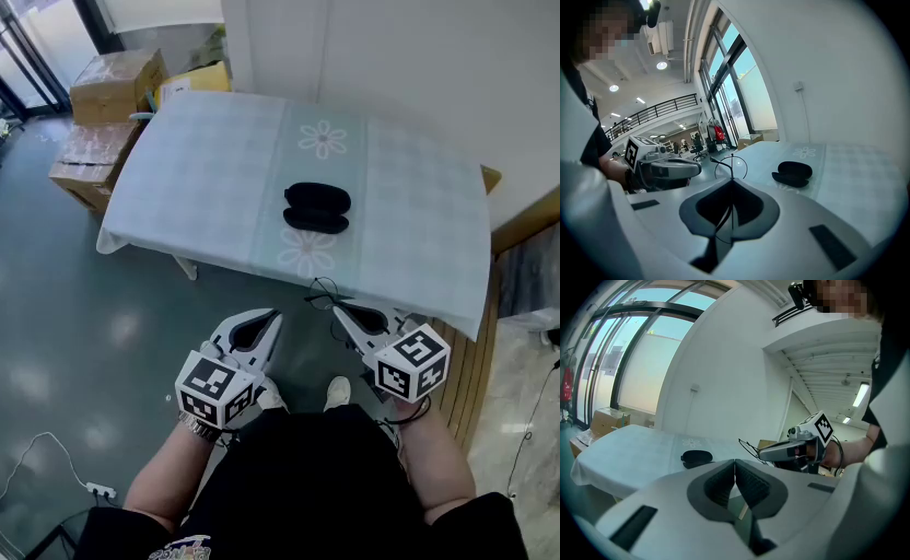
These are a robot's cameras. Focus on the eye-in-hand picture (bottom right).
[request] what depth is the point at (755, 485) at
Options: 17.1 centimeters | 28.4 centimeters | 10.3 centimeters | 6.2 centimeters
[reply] 6.2 centimeters
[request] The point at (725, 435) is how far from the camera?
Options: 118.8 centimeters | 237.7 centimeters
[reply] 118.8 centimeters
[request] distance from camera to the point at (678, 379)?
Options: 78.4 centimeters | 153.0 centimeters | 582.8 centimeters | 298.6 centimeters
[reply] 78.4 centimeters
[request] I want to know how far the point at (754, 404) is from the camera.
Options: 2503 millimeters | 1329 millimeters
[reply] 1329 millimeters
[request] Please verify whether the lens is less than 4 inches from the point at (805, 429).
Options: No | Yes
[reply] No
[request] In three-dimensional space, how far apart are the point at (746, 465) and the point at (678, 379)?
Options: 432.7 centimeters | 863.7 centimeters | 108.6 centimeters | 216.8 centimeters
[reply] 108.6 centimeters
